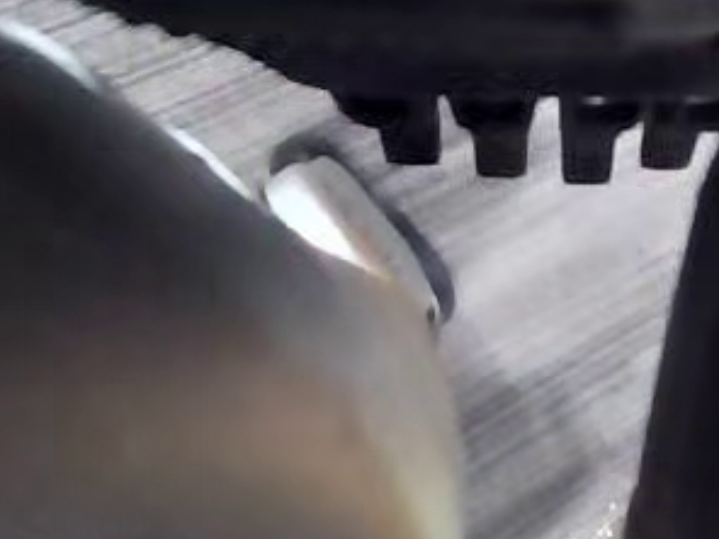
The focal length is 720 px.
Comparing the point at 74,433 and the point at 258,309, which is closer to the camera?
the point at 74,433

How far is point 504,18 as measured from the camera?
53mm

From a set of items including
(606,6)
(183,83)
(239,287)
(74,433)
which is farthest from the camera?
(183,83)

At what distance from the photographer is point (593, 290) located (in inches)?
25.28

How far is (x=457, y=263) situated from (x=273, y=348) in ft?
1.784

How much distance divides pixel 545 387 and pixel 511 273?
0.115 meters

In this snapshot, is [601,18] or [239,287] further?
[239,287]

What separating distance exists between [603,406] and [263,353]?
63.6cm

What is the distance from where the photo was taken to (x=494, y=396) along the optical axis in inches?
25.89

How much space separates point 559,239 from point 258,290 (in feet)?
1.860

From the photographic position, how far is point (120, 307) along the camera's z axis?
0.077m

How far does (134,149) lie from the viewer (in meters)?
0.087

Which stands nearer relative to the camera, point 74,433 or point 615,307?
point 74,433

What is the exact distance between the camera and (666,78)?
62 mm

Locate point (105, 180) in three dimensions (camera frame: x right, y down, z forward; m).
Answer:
(-0.024, -0.009, 0.081)

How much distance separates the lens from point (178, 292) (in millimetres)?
84

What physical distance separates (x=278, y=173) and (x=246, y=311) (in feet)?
1.696

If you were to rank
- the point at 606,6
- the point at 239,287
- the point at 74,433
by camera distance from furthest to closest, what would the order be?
1. the point at 239,287
2. the point at 74,433
3. the point at 606,6

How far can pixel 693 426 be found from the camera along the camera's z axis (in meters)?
0.059

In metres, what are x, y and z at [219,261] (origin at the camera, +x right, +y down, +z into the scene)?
(-0.015, -0.001, 0.091)

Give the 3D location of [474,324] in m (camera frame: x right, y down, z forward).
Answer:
(0.101, 0.050, 0.642)

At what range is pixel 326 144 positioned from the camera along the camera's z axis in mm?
605

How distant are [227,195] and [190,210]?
12 millimetres
